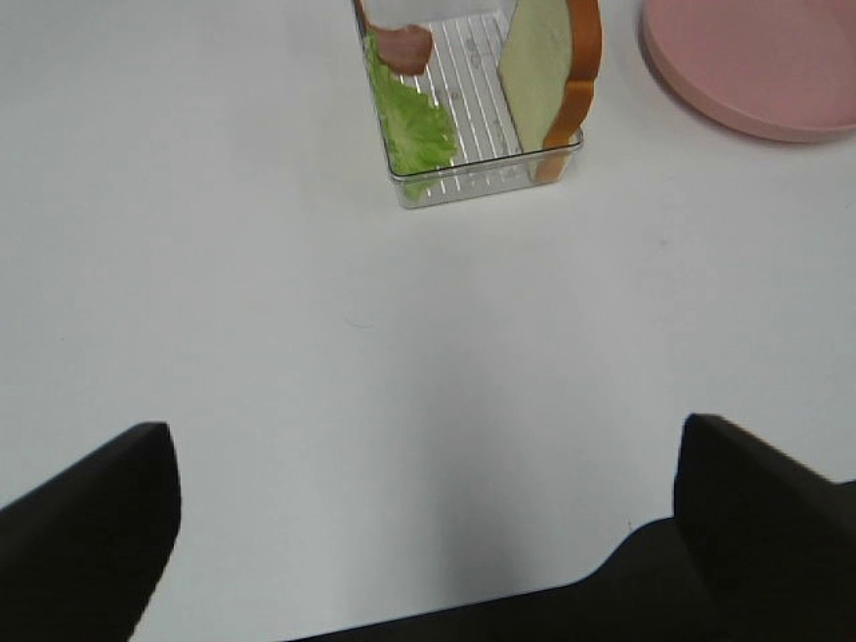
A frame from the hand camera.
The lettuce leaf or the bread slice: which one is nearer the fingertips?
A: the lettuce leaf B: the bread slice
-> B
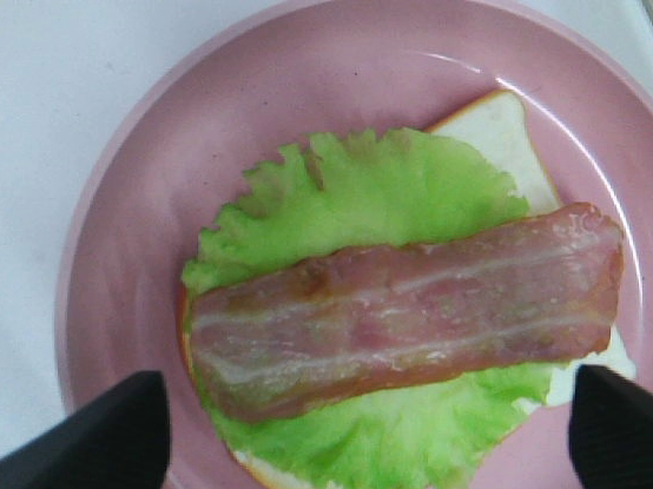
The pink plate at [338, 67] or the lettuce leaf at [409, 447]: which one is nearer the fingertips?
A: the lettuce leaf B: the pink plate
-> A
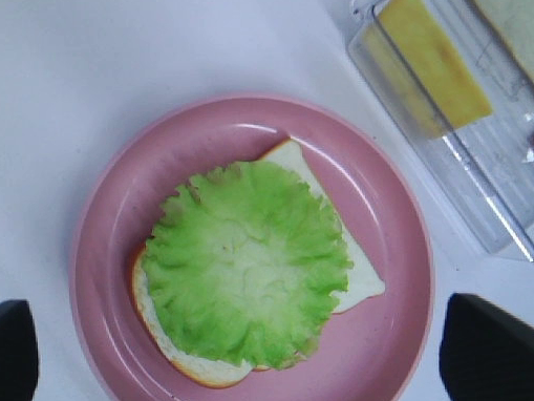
The sandwich at [251, 259] or the bread slice at [364, 283]: which one is nearer the fingertips?
A: the bread slice B: the sandwich
-> B
